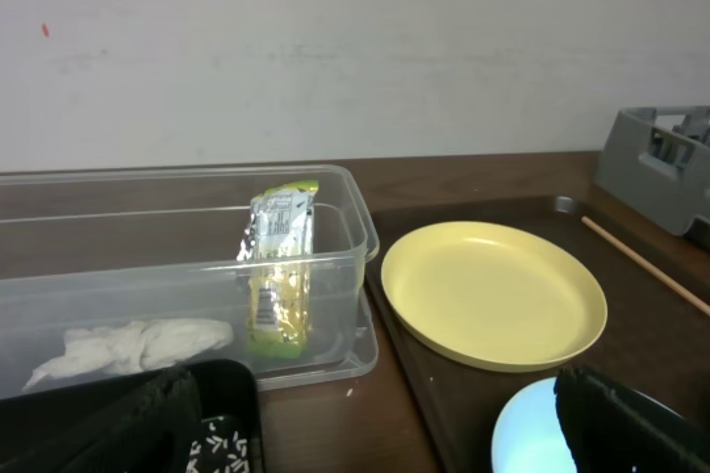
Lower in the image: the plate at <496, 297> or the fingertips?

the fingertips

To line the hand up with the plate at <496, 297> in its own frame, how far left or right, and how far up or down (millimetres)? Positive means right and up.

104, -136

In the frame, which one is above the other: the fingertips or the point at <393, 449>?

the fingertips

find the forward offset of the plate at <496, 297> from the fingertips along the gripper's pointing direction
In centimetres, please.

23.7

